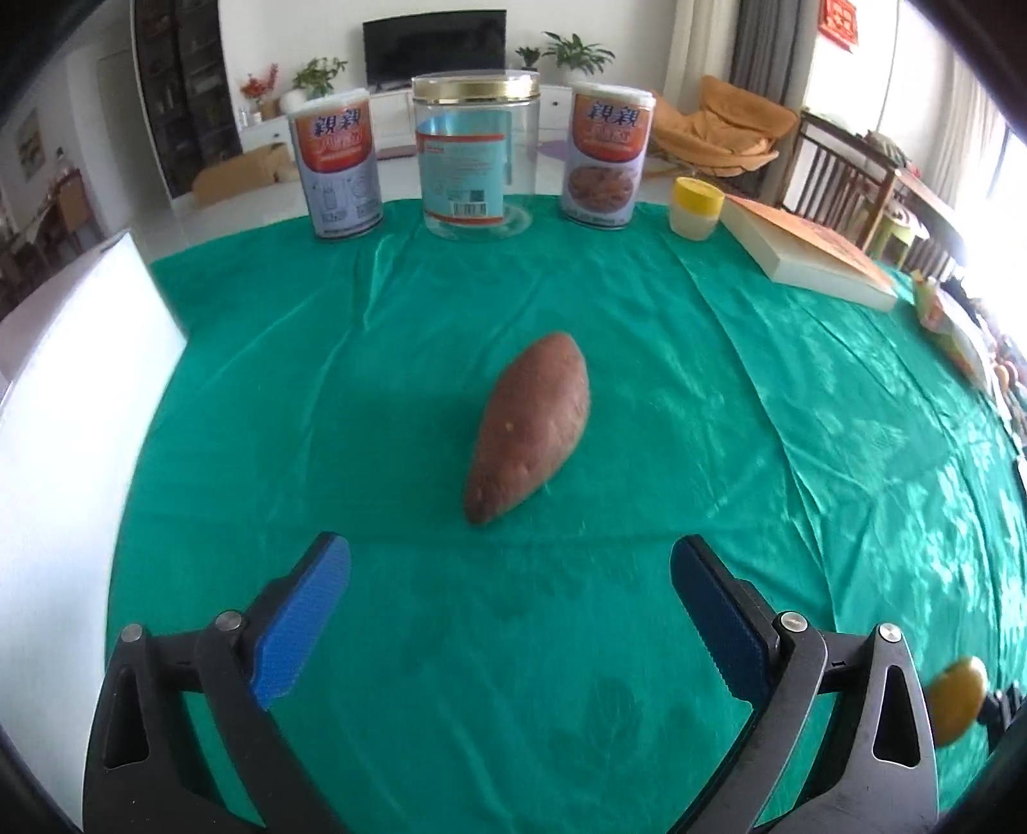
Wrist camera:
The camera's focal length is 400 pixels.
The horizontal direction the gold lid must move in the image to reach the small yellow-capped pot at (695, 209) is right.
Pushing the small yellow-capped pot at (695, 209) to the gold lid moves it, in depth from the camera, closer
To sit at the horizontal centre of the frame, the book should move left.
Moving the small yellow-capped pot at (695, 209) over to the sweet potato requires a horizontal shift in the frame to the left.
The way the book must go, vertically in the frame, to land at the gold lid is up.
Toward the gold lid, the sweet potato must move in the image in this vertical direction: up.
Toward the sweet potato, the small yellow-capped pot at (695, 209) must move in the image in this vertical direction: down.
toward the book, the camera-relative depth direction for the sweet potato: farther
